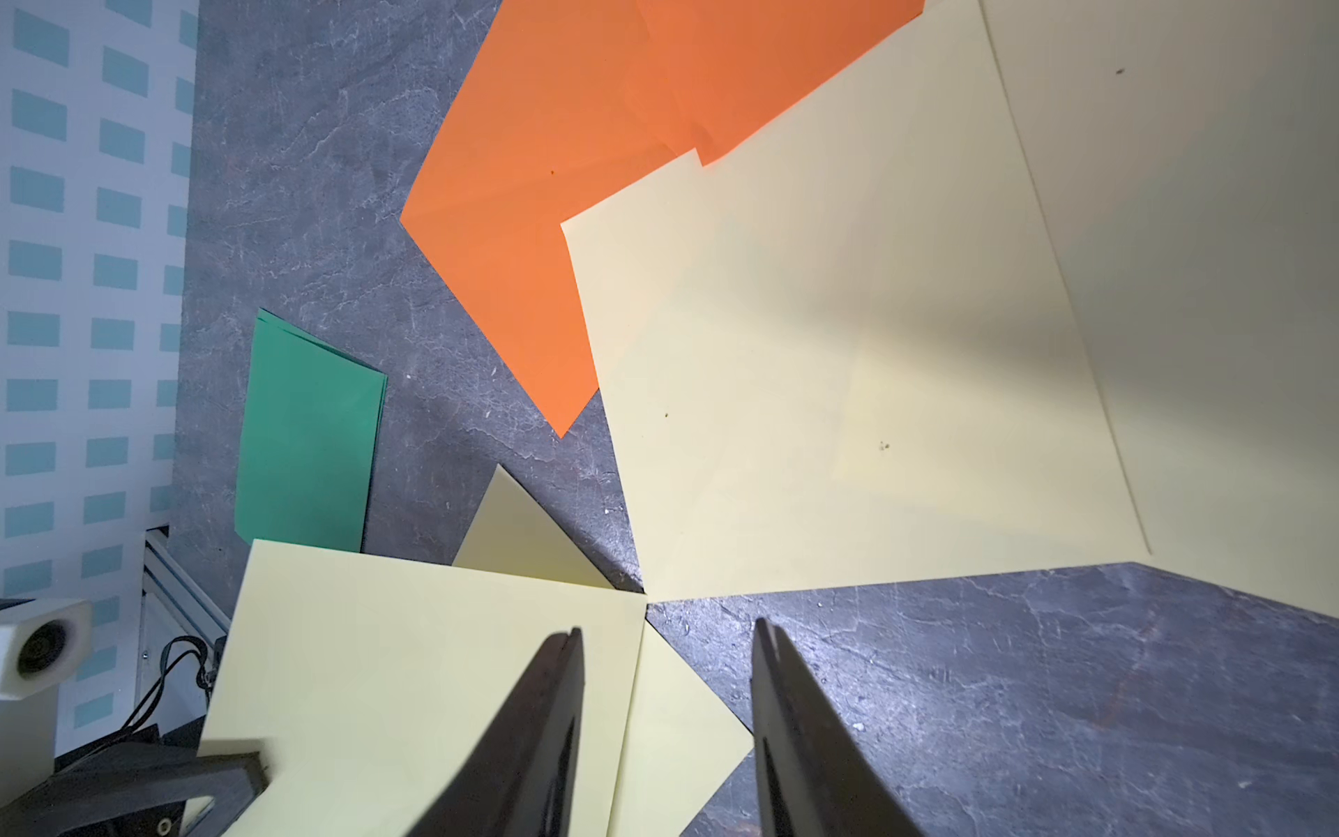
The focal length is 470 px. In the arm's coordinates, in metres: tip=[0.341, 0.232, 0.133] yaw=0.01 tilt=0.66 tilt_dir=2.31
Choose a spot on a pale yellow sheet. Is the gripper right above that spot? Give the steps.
Pale yellow sheet: pixel (853, 405)
Where the gripper would land: (789, 536)
Offset right in the picture ≈ 0.026 m
Offset up in the picture ≈ 0.054 m
Picture right, in the arm's axes = (cos(yaw), sin(yaw)) = (cos(0.01), sin(0.01)) = (1.000, 0.010)
Picture up, in the arm's axes = (-sin(yaw), cos(yaw)) = (-0.010, 1.000)
Move = offset right × picture right + offset up × picture up = 0.026 × (1.000, 0.010) + 0.054 × (-0.010, 1.000) = (0.025, 0.054) m
Target = tip + move = (0.341, 0.232) + (0.025, 0.054) = (0.366, 0.286) m
Distance to move = √(0.025² + 0.054²) = 0.060 m
Lined up (within 0.02 m)? 0.060 ≥ 0.02, so no
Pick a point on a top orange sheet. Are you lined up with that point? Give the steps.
Top orange sheet: pixel (602, 85)
Where the gripper would land: (789, 536)
Offset right in the picture ≈ -0.094 m
Offset up in the picture ≈ 0.206 m
Picture right, in the arm's axes = (cos(yaw), sin(yaw)) = (cos(0.01), sin(0.01)) = (1.000, 0.010)
Picture up, in the arm's axes = (-sin(yaw), cos(yaw)) = (-0.010, 1.000)
Move = offset right × picture right + offset up × picture up = -0.094 × (1.000, 0.010) + 0.206 × (-0.010, 1.000) = (-0.096, 0.205) m
Target = tip + move = (0.341, 0.232) + (-0.096, 0.205) = (0.245, 0.437) m
Distance to move = √((-0.096)² + 0.205²) = 0.226 m
Lined up (within 0.02 m)? 0.226 ≥ 0.02, so no
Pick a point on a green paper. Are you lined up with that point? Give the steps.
Green paper: pixel (314, 393)
Where the gripper would land: (789, 536)
Offset right in the picture ≈ -0.370 m
Offset up in the picture ≈ 0.061 m
Picture right, in the arm's axes = (cos(yaw), sin(yaw)) = (cos(0.01), sin(0.01)) = (1.000, 0.010)
Picture up, in the arm's axes = (-sin(yaw), cos(yaw)) = (-0.010, 1.000)
Move = offset right × picture right + offset up × picture up = -0.370 × (1.000, 0.010) + 0.061 × (-0.010, 1.000) = (-0.371, 0.057) m
Target = tip + move = (0.341, 0.232) + (-0.371, 0.057) = (-0.030, 0.289) m
Distance to move = √((-0.371)² + 0.057²) = 0.375 m
Lined up (within 0.02 m)? 0.375 ≥ 0.02, so no
